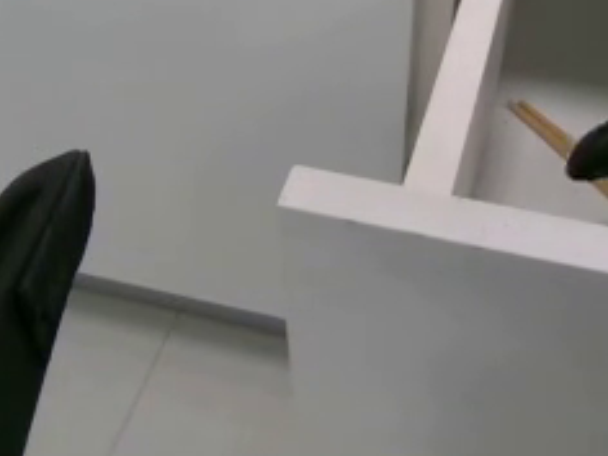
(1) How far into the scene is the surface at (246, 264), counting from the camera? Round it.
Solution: The surface at (246, 264) is at a depth of 69 centimetres.
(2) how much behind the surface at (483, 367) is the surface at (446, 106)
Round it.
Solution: The difference in camera distance, the surface at (446, 106) minus the surface at (483, 367), is 8 centimetres.
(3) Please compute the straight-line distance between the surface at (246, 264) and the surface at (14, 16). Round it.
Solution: As the crow flies, the surface at (246, 264) to the surface at (14, 16) is 26 centimetres.
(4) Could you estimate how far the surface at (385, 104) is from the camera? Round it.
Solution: In camera coordinates, the surface at (385, 104) has a depth of 51 centimetres.
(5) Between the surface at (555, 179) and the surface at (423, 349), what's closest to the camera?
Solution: In the depth comparison of the surface at (555, 179) and the surface at (423, 349), the closer one is the surface at (423, 349).
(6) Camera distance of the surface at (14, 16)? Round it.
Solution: In camera coordinates, the surface at (14, 16) has a depth of 56 centimetres.
